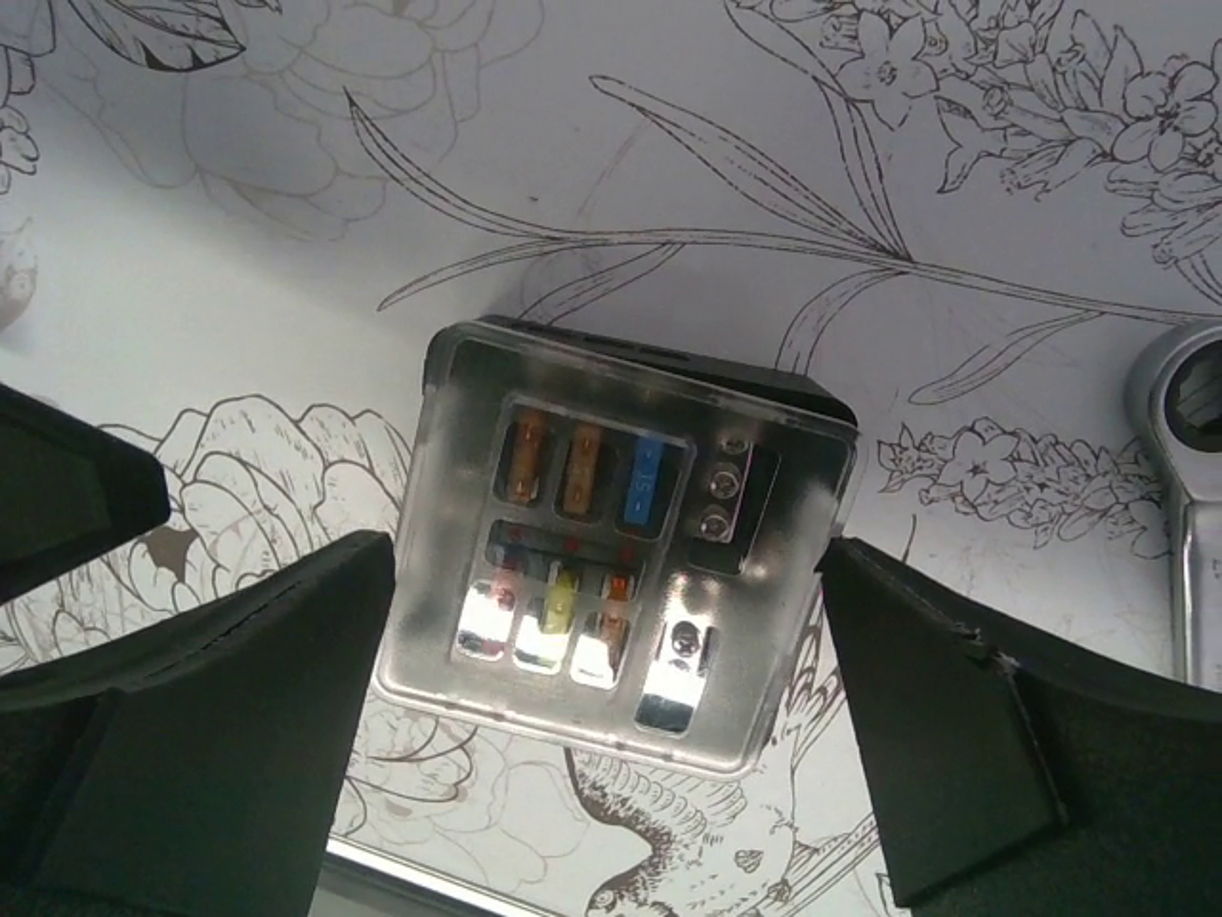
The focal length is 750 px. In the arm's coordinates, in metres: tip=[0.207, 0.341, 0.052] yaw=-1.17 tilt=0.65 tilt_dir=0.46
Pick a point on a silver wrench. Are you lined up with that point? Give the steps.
Silver wrench: pixel (1173, 392)
Where the gripper would land if it went straight down: (590, 543)
Error right in the image ≈ 0.130 m
Error up in the image ≈ 0.028 m
Image right, in the arm's axes = (cos(yaw), sin(yaw)) = (cos(-1.17), sin(-1.17)) = (0.390, -0.921)
Image up, in the arm's axes = (-sin(yaw), cos(yaw)) = (0.921, 0.390)
Move = error right × image right + error up × image up = 0.130 × (0.390, -0.921) + 0.028 × (0.921, 0.390) = (0.076, -0.109) m
New position = tip + move = (0.207, 0.341) + (0.076, -0.109) = (0.283, 0.232) m
Length of the move = √(0.076² + (-0.109)²) = 0.133 m
Lined up (within 0.02 m)? 0.133 ≥ 0.02, so no
